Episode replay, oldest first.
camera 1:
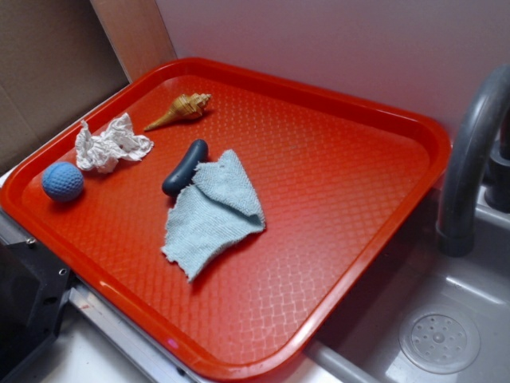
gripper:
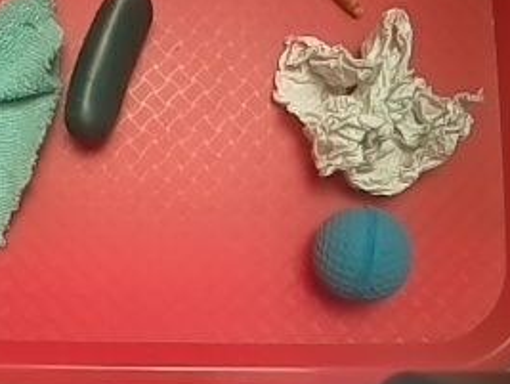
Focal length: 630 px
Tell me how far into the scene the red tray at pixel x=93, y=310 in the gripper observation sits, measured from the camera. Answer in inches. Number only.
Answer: 10.1
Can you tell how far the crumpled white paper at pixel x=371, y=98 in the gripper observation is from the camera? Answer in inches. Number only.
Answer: 10.8
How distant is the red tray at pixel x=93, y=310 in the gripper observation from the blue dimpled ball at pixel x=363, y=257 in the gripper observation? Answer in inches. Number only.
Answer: 4.3
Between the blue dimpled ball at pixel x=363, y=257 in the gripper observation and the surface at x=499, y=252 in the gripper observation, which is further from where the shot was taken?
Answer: surface at x=499, y=252 in the gripper observation
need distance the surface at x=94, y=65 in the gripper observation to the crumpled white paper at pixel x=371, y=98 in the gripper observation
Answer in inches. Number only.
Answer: 4.5
